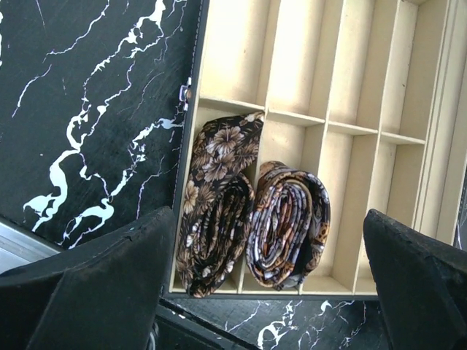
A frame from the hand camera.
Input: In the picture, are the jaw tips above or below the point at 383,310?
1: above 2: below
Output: 1
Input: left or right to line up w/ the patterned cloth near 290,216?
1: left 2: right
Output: 2
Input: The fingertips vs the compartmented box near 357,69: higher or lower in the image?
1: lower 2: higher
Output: 1
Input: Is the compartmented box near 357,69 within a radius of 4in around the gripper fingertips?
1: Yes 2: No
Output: 2
